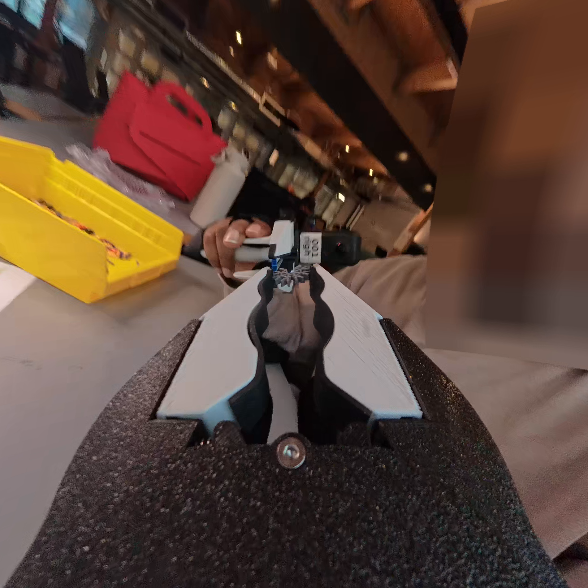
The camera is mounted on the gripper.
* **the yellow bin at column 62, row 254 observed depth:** 32.5 cm
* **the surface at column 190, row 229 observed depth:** 68.7 cm
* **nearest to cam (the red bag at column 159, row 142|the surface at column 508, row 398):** The surface at column 508, row 398
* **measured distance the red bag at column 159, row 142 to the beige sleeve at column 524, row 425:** 103.7 cm
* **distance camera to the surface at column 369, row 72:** 341.3 cm
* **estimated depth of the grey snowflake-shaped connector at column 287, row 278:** 14.6 cm
